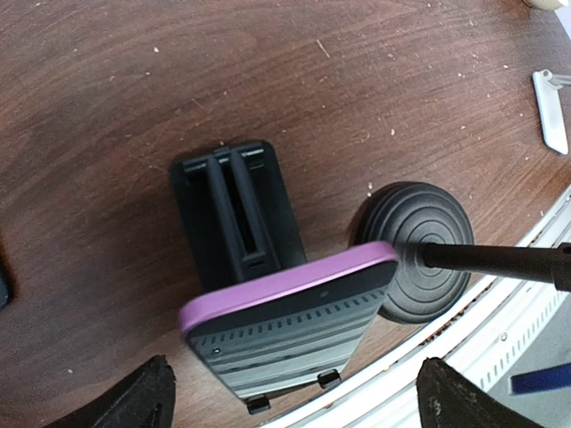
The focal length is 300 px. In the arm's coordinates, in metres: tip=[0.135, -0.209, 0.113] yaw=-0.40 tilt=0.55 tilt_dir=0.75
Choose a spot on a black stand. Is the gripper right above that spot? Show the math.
Black stand: pixel (238, 220)
Spot straight below the gripper: (283, 357)
Offset right in the image ≈ -0.015 m
Offset up in the image ≈ 0.059 m
Image right, in the arm's axes = (cos(yaw), sin(yaw)) = (cos(-0.40), sin(-0.40)) = (0.921, -0.389)
Image up, in the arm's axes = (-sin(yaw), cos(yaw)) = (0.389, 0.921)
Move = offset right × image right + offset up × image up = -0.015 × (0.921, -0.389) + 0.059 × (0.389, 0.921) = (0.009, 0.060) m
New position = tip + move = (0.135, -0.209) + (0.009, 0.060) = (0.144, -0.149) m
Distance to move = √(0.009² + 0.060²) = 0.061 m
Lined up (within 0.02 m)? 0.061 ≥ 0.02, so no
